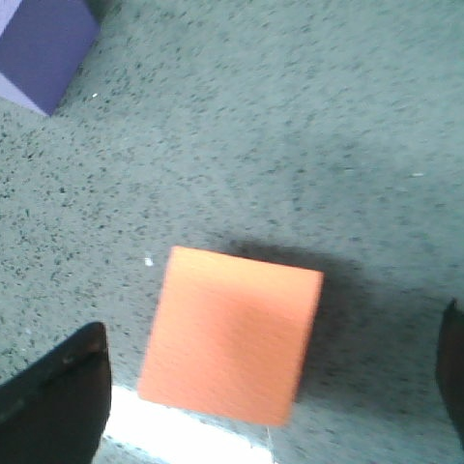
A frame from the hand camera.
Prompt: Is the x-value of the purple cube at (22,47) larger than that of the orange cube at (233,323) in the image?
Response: no

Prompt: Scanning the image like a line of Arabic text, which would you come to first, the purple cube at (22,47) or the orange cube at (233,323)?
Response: the orange cube

